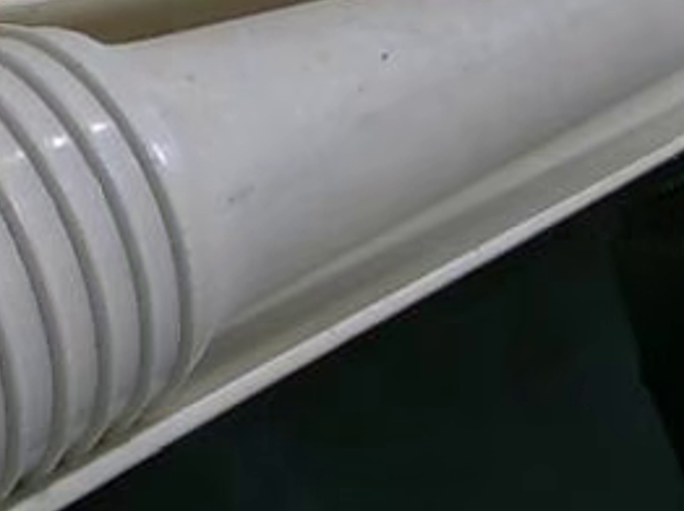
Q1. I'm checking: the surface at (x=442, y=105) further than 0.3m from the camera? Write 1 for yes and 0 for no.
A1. 0

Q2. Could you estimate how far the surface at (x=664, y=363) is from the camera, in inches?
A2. 3.8in from the camera.

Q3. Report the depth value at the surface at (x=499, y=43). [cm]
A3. 13.8cm, roughly.

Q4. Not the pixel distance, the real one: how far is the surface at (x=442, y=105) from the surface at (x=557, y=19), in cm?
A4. Straight line: 3.1cm.

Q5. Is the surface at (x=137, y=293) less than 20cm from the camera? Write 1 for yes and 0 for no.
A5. 1

